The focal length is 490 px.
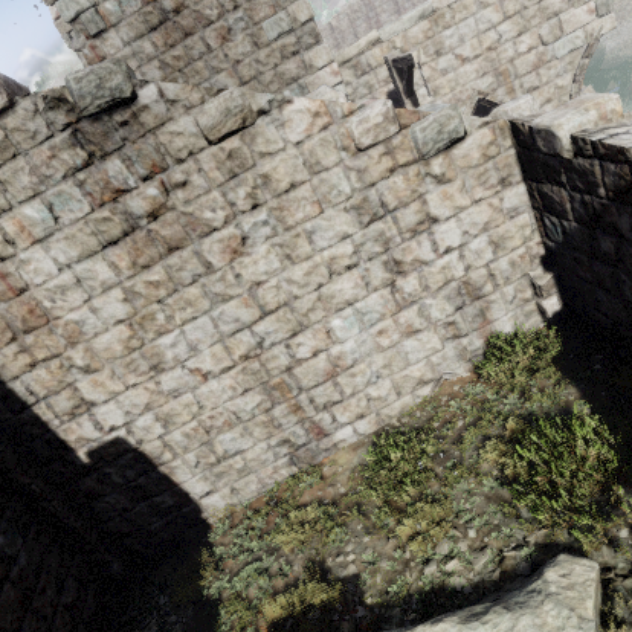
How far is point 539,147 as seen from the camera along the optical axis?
243 inches

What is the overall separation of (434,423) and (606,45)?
3129cm

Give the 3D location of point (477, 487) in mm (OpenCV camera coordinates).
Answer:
(2057, 2196, 6248)

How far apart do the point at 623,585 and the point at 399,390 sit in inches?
156

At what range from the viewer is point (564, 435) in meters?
6.14

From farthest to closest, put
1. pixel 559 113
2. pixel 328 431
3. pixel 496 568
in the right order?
1. pixel 328 431
2. pixel 559 113
3. pixel 496 568

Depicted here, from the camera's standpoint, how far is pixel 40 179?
6.03 m

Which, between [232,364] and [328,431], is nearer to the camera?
[232,364]

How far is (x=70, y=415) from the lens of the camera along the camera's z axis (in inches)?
284

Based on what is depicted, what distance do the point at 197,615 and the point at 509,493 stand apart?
185 inches

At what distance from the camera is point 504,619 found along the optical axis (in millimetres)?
4457

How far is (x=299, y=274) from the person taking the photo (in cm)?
699

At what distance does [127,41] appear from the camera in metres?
9.91

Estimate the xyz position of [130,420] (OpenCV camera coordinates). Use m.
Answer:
(-2.83, 1.60, 7.40)

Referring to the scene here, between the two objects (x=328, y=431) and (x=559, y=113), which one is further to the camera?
(x=328, y=431)

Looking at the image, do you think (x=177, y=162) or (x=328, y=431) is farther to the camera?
(x=328, y=431)

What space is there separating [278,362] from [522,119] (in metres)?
4.78

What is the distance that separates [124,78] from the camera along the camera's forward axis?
5.71m

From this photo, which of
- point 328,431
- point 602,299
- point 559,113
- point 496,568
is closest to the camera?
point 496,568

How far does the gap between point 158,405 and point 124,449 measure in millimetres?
963

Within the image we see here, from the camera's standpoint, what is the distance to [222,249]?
668cm

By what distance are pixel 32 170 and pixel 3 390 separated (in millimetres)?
3163

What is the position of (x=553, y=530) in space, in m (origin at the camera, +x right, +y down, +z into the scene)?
(2.57, 2.32, 5.30)
